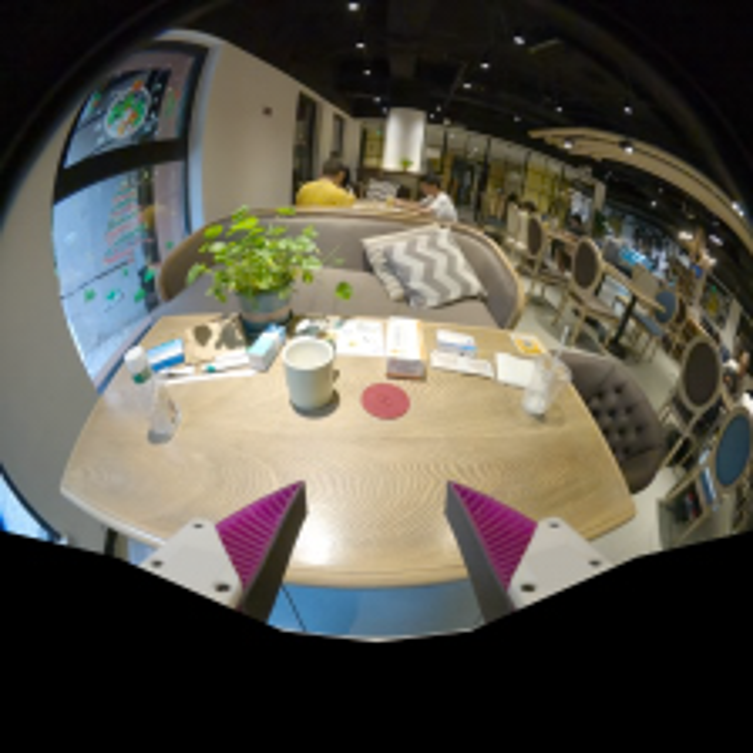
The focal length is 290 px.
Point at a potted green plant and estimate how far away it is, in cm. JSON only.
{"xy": [257, 260], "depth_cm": 55.2}
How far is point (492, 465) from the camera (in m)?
0.442
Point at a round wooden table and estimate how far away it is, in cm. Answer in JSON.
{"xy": [354, 472], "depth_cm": 41.7}
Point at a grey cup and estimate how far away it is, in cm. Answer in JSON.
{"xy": [310, 374], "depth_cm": 44.6}
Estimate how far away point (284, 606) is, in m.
0.732
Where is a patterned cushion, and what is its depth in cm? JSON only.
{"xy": [428, 263], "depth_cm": 130.6}
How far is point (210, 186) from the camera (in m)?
1.414
